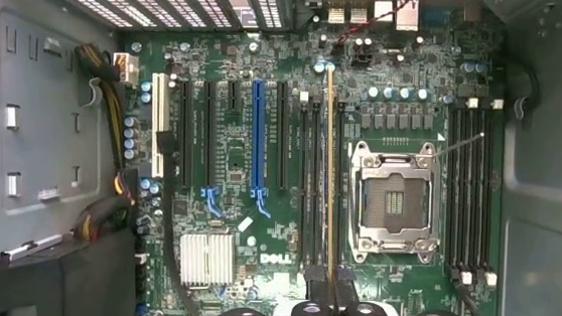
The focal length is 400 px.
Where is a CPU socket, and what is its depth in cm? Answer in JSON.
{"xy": [394, 203], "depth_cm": 33.6}
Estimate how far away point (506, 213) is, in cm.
33.1
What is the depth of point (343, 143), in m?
0.34
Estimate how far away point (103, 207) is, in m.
0.28
